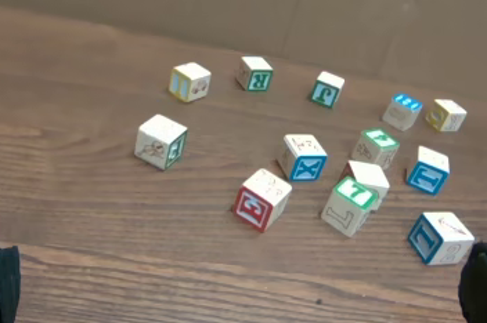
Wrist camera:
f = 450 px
Going straight to the block located at (439, 238) from the green-lettered cube located at (255, 72), does the wrist move toward the image's right or left side? Format: JSON
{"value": "right"}
If this photo were rotated 180 degrees, would the block located at (439, 238) end up left of centre? Format: JSON
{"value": "yes"}
At a constant speed, which of the block located at (439, 238) or the green-lettered cube located at (255, 72) would the camera reach later if heading straight for it? Format: JSON
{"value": "the green-lettered cube"}
Suppose someone insists the block located at (439, 238) is not closer to the camera than the green-lettered cube located at (255, 72). Are they wrong or right? Format: JSON
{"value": "wrong"}
